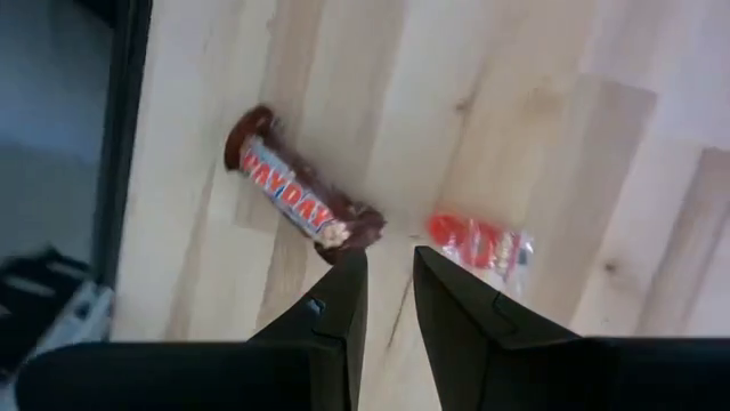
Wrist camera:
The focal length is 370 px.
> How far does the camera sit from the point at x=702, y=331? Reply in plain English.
Relative to the camera, the point at x=702, y=331 sits at a depth of 20.2 centimetres.
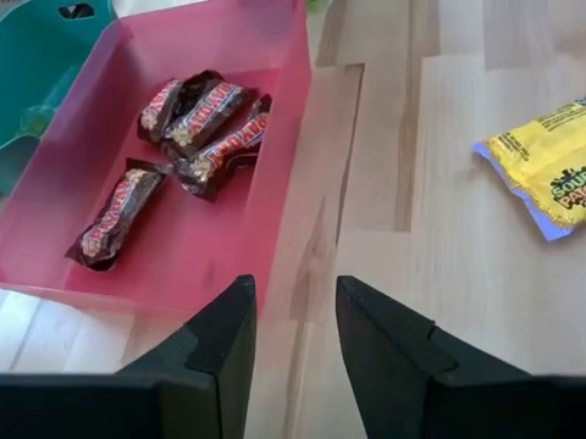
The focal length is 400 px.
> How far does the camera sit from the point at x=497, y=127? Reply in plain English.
Relative to the camera, the point at x=497, y=127 sits at a depth of 27.3 centimetres.
